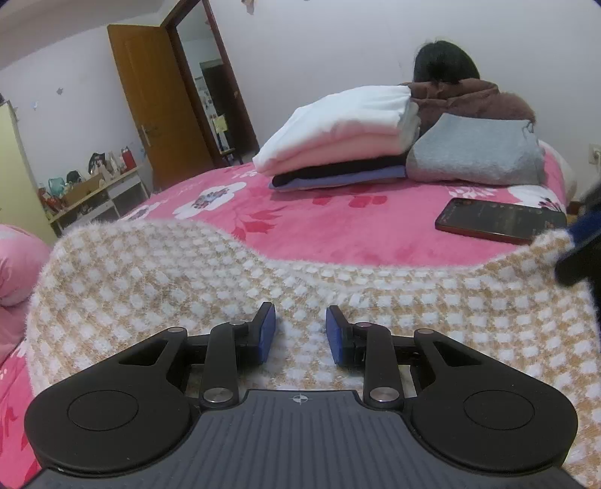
Find the distance between the point at (319, 222) and the camera.
Options: 23.4 centimeters | 75.3 centimeters | 42.0 centimeters
-> 42.0 centimeters
What is the distance between the point at (386, 88) and the point at (319, 222), measured point to point?
Options: 57.9 centimeters | 33.2 centimeters
-> 33.2 centimeters
Report the depth value at the point at (387, 246).
Options: 133.6 centimeters | 281.9 centimeters | 63.3 centimeters | 30.0 centimeters
-> 30.0 centimeters
Is the point at (432, 196) more distant from the camera than 49 centimeters?
Options: No | Yes
-> No
Are the camera and the point at (491, 199) separated by more than 20 centimeters?
Options: Yes | No
-> Yes
Let me check the distance from the point at (307, 133) to the point at (193, 48).
Options: 299.1 centimeters | 636.0 centimeters | 140.7 centimeters
-> 299.1 centimeters
From the camera's point of view, is the point at (386, 88) more than 33 centimeters away?
Options: Yes | No
-> Yes
